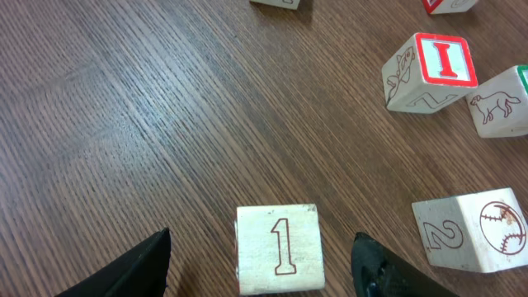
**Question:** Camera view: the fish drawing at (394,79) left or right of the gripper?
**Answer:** right

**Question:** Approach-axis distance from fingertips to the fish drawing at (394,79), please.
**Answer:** 78 mm

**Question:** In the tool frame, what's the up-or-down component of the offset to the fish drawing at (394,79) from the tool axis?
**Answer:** up by 44 mm

